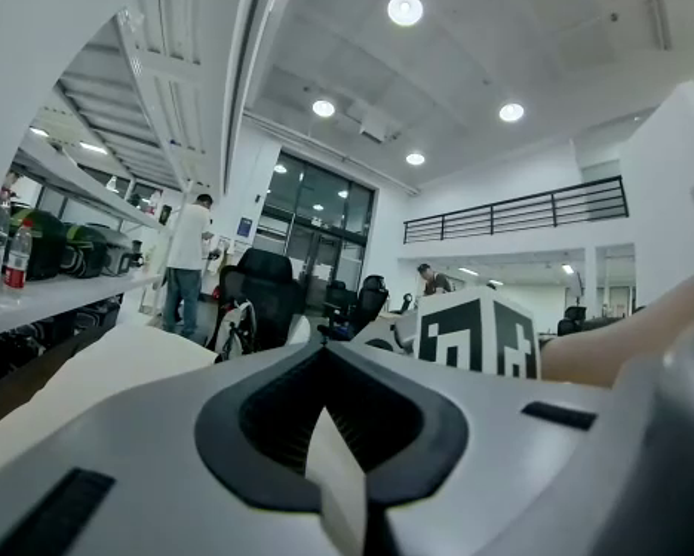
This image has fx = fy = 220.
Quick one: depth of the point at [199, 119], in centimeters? about 194.9 centimeters
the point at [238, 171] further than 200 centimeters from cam yes
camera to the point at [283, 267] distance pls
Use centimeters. about 138.8 centimeters
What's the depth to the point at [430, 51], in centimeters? about 300.9 centimeters
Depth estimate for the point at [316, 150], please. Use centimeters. about 560.7 centimeters
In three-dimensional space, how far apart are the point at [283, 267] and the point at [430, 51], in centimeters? about 520.4 centimeters
